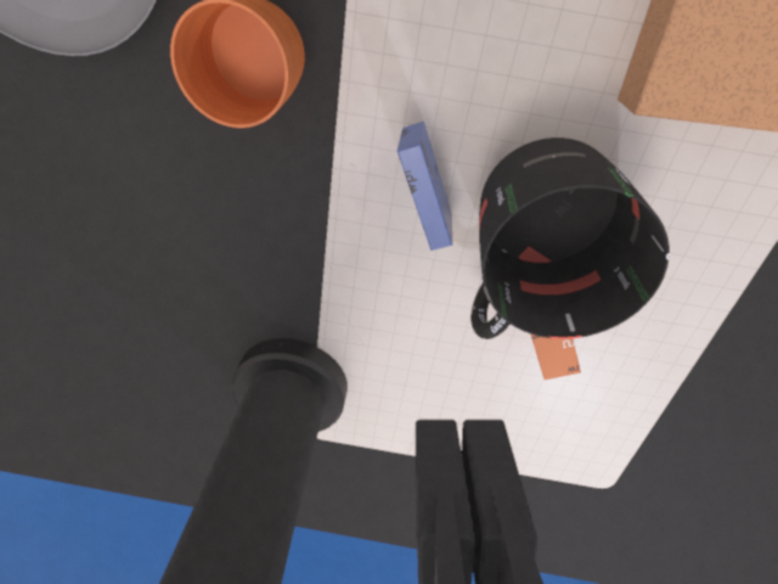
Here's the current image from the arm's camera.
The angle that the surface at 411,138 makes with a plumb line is 0 deg.
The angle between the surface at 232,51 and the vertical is 90 deg.
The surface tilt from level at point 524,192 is 90 deg.
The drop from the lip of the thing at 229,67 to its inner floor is 4.1 centimetres.
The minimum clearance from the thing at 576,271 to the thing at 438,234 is 1.4 centimetres.
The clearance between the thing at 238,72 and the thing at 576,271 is 11.5 centimetres.
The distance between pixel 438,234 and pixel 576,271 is 9.3 centimetres.
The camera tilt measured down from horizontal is 55 deg.
